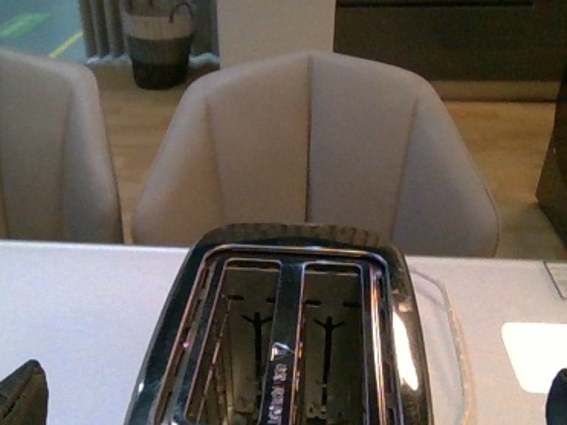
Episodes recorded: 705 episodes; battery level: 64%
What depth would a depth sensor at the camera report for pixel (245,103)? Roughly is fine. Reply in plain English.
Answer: As far as I can tell, pixel (245,103) is 87 cm from the camera.
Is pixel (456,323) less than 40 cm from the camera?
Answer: nope
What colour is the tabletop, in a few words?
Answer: White or off-white
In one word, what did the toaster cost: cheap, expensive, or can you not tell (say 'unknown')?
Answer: Unknown
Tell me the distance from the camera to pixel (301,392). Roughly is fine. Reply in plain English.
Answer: The camera's distance to pixel (301,392) comes out to 32 cm.
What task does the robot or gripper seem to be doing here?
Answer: It seems to be approaching a toaster on a table, perhaps to use it or put something in it.
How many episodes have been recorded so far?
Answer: So far, 705 episodes have been recorded.
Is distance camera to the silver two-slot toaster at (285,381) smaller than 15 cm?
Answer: nope
